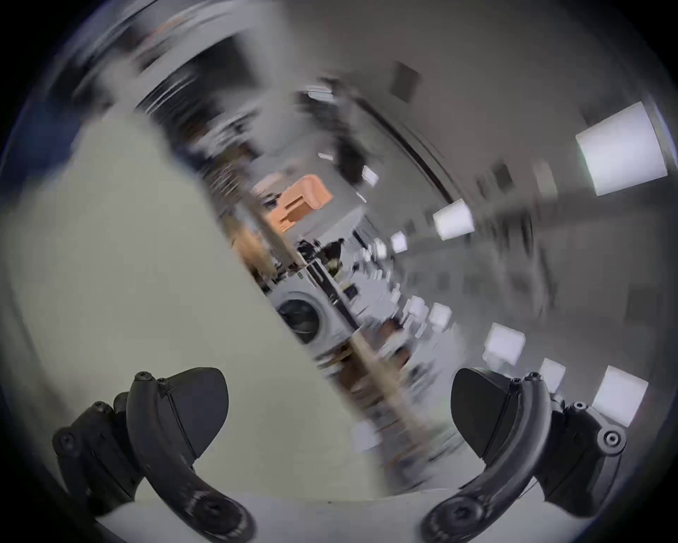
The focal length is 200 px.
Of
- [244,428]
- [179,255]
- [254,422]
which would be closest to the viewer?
[244,428]

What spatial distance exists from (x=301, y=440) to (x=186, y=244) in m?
0.64

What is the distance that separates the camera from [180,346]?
26.1cm

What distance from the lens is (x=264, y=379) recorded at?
0.48 meters

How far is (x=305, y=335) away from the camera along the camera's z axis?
1.39 meters

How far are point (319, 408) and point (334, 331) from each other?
0.66 metres

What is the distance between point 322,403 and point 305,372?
0.567 feet

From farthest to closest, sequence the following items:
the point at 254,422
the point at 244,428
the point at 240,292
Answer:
the point at 240,292 → the point at 254,422 → the point at 244,428

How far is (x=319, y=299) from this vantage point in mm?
1359

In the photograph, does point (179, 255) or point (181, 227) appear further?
point (181, 227)

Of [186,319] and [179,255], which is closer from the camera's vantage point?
[186,319]

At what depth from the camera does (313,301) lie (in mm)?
1360

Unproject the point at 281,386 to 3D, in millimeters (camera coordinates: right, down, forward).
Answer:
(-180, 362, 552)

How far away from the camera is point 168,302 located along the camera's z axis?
281mm

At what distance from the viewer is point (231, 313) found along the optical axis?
50.7 cm

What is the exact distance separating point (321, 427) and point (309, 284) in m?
0.90

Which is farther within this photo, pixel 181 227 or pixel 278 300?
pixel 278 300

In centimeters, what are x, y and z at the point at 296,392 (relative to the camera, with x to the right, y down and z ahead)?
(-15.1, 43.2, 62.9)

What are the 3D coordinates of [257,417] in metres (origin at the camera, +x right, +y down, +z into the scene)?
(-0.183, 0.328, 0.350)

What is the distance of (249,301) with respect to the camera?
26.95 inches

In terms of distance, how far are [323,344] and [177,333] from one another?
1189 mm

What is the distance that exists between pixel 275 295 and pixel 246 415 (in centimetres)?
107.7

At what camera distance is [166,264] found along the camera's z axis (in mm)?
314
